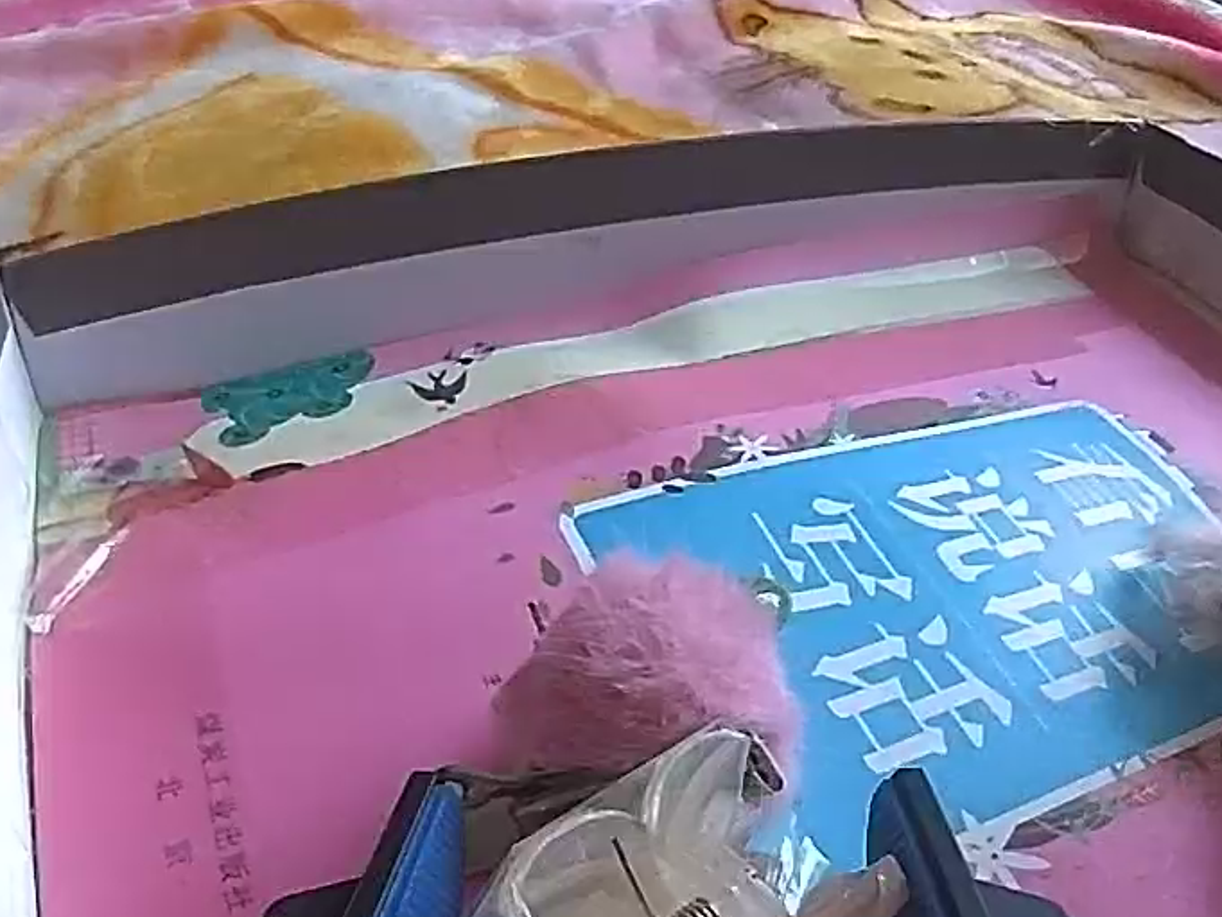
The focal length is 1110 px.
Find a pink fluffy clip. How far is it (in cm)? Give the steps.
Location: (655, 652)
Endpoints: (518, 667), (782, 662)
Span in the image = √((782 − 518)² + (667 − 662)²) = 264 px
Real span ≈ 3.2 cm
Depth = focal length × real span / span in the image = 1110 × 3.2 / 264 = 13.5 cm
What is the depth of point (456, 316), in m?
0.237
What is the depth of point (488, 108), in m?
0.357
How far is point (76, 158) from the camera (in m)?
0.320
